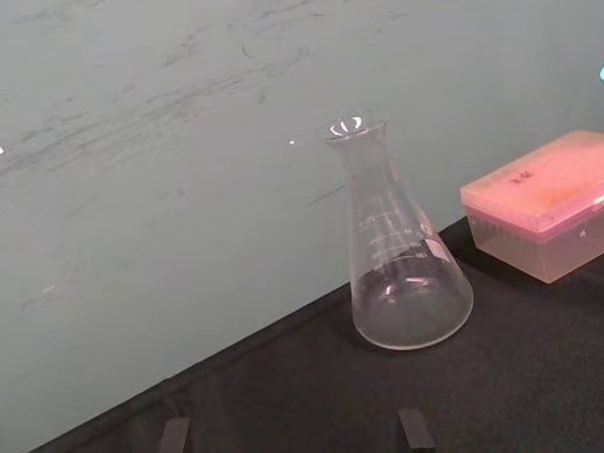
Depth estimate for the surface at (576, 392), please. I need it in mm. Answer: About 257 millimetres.
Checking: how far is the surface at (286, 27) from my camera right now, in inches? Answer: Roughly 23.2 inches from the viewpoint.
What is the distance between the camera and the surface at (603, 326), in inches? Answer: Estimated at 11.3 inches.
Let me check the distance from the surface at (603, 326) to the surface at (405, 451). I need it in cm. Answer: My estimate is 18.5 centimetres.
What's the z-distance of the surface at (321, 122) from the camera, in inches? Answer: Roughly 24.9 inches.
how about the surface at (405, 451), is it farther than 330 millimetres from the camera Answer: No
